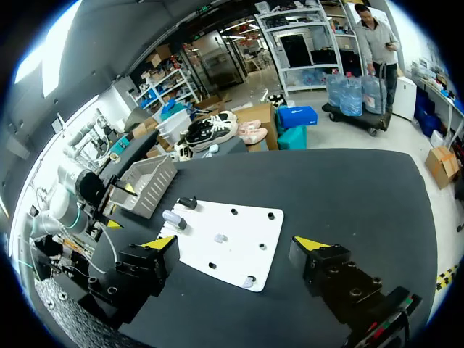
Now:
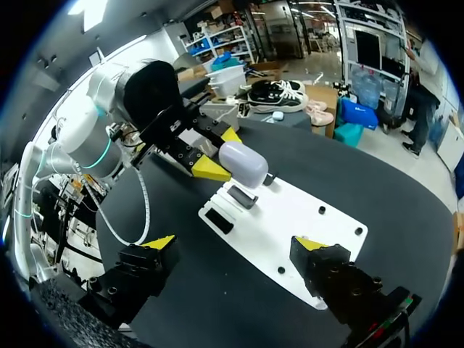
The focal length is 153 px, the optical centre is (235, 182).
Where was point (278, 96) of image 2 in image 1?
[209, 131]
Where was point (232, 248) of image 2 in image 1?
[179, 261]
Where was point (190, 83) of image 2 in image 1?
[142, 140]
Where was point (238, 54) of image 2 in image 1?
[182, 97]
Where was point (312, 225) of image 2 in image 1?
[229, 226]
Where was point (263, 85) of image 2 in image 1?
[197, 125]
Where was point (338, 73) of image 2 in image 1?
[279, 84]
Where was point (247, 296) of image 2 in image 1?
[196, 295]
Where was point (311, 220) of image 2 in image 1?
[228, 223]
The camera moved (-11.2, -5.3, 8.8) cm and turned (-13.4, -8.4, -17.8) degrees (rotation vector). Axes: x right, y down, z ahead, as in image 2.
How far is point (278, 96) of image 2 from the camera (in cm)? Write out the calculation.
Same point in image 1: (209, 131)
Lens distortion: too large to triangulate
Depth: about 60.4 cm
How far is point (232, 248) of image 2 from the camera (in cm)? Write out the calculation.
Same point in image 1: (179, 261)
Lens distortion: too large to triangulate
Depth: about 25.4 cm
